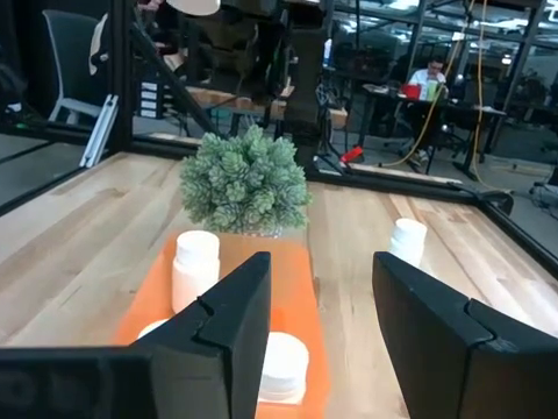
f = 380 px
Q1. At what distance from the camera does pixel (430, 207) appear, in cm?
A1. 71.1cm

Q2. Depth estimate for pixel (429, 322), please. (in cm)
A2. 7.2cm

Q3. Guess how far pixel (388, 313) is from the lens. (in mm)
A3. 93mm

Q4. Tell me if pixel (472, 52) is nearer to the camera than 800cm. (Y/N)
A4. Y

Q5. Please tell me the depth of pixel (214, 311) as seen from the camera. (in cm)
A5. 7.0cm

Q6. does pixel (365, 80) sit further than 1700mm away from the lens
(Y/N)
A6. Y

